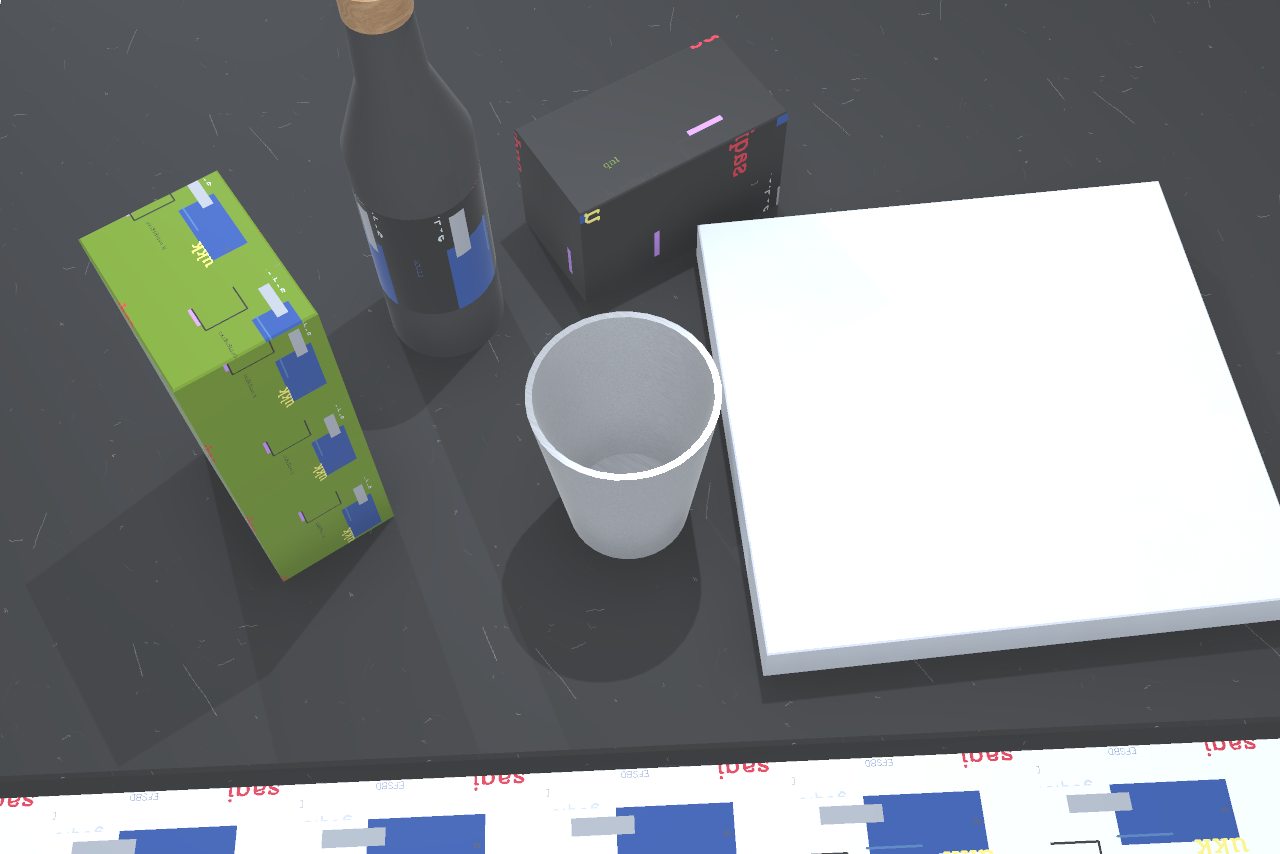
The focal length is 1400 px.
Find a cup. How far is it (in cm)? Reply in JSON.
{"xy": [624, 424], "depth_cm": 68.2}
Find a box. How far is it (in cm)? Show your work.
Pixel: (245, 369)
Edge pixels: (180, 411), (322, 327)
Size in pixels = √((322 − 180)² + (411 − 327)²) = 165 px
Physical size ≈ 6.2 cm
Depth = focal length × physical size ÷ size in pixels = 1400 × 6.2 ÷ 165 = 52.6 cm
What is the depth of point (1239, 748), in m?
1.464
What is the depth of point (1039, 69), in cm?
83.0
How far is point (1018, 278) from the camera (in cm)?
72.1
